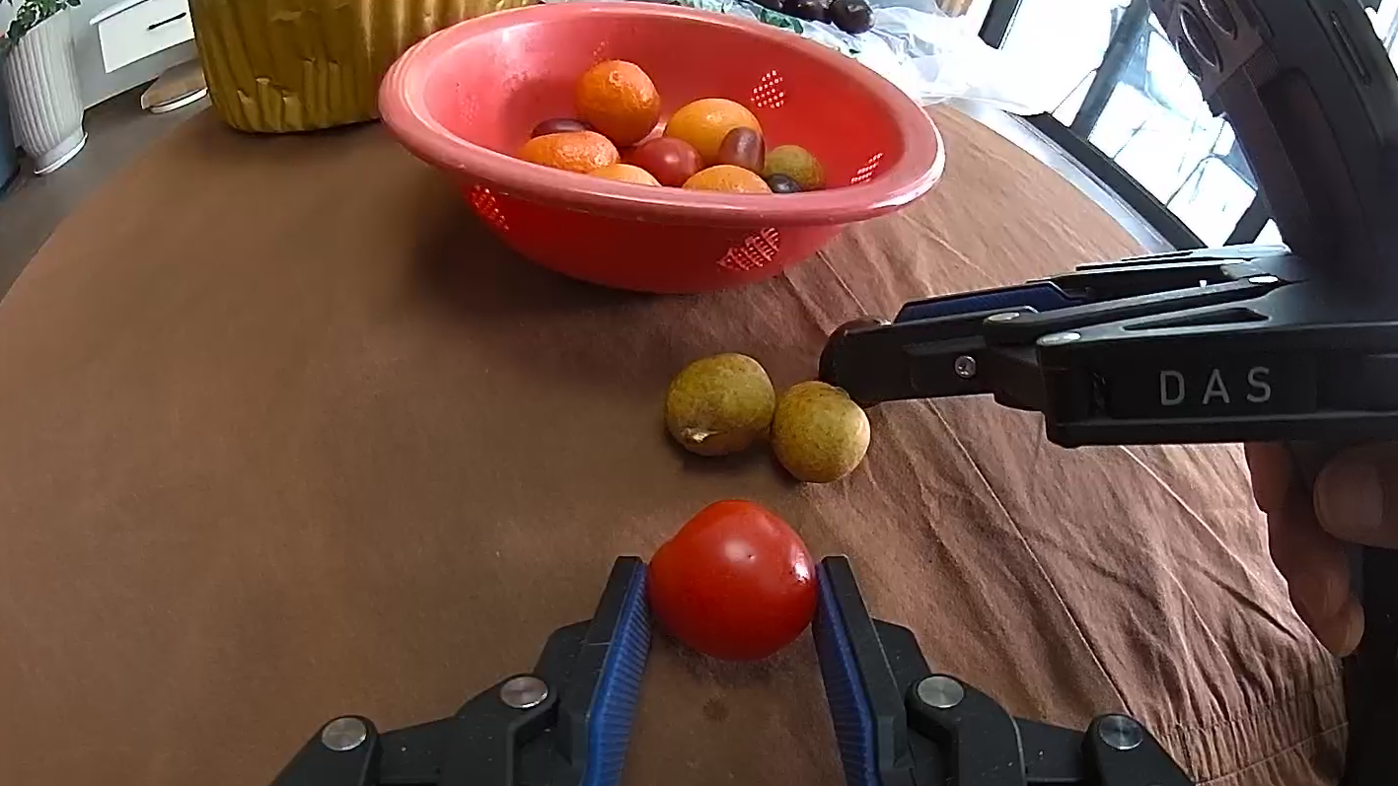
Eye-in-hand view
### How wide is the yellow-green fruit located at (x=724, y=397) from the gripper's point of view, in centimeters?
That'd be about 2.8 cm.

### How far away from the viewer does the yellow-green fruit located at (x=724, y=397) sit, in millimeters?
About 148 mm from the camera.

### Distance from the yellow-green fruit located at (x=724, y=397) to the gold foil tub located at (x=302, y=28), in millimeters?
~254 mm

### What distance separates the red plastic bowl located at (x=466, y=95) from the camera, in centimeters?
Around 19.7 cm.

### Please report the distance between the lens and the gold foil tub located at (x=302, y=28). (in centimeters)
Approximately 17.6 cm.

